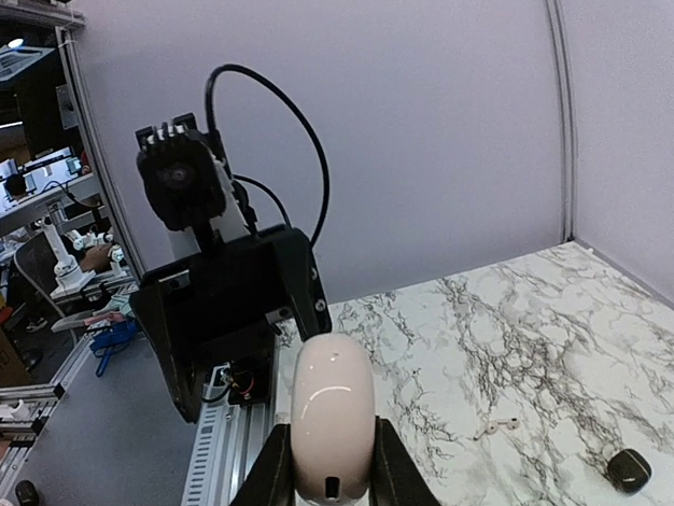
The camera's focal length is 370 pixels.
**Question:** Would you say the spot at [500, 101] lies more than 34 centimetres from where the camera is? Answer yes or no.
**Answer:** Yes

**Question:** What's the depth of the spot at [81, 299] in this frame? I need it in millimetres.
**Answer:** I'd estimate 1136 millimetres.

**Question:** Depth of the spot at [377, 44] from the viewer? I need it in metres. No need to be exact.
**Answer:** 0.64 metres, roughly.

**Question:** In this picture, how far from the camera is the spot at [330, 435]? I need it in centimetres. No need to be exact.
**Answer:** I'd say 7 centimetres.

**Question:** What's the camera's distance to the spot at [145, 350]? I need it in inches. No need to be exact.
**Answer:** About 29 inches from the camera.

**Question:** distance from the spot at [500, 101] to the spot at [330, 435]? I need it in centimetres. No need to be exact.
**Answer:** Straight line: 81 centimetres.

